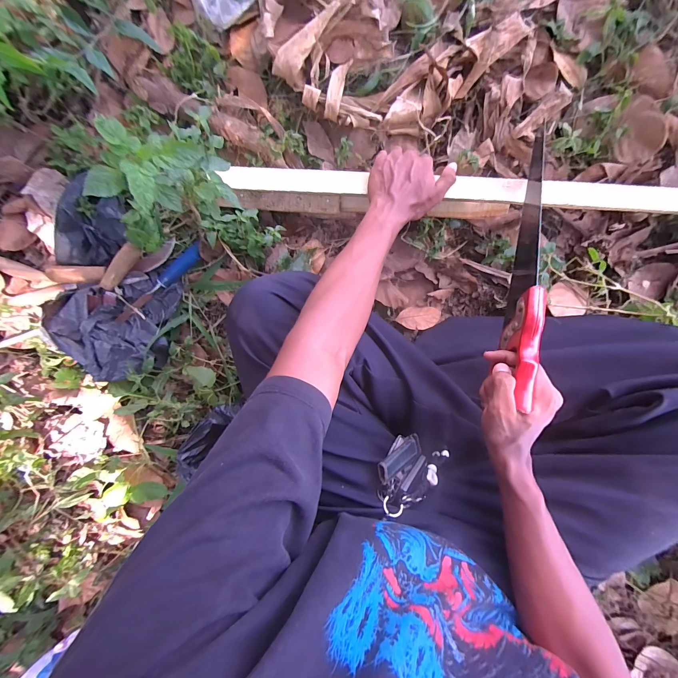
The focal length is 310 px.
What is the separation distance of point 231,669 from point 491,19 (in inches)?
30.15

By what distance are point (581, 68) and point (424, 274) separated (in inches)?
14.98

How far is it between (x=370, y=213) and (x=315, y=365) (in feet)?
0.794

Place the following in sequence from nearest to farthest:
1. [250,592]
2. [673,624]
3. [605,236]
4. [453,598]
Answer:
[250,592], [453,598], [605,236], [673,624]

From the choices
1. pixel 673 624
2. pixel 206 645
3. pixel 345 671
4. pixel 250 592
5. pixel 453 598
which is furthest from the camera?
pixel 673 624

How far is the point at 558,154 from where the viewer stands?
1.614 ft

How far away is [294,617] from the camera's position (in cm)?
18.5

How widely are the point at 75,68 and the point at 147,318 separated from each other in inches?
12.16

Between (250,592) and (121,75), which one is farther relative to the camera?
(121,75)

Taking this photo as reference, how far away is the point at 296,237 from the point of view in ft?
1.763

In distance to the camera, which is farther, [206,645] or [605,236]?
[605,236]

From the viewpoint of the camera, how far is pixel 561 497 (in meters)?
0.363

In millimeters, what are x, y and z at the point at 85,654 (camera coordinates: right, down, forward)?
(-113, 141, 139)

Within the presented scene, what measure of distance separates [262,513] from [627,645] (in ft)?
2.752

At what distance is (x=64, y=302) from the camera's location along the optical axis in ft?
1.514

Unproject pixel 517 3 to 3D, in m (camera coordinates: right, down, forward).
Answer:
(0.260, -0.487, 0.451)

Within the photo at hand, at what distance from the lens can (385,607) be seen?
0.842 ft

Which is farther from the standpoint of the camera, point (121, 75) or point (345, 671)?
point (121, 75)

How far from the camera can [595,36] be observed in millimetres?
459

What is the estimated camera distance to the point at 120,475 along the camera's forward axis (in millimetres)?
510

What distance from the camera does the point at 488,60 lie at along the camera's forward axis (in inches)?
17.88

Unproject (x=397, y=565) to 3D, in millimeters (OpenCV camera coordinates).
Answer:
(55, 213, 292)

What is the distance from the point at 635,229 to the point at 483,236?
22.6 cm
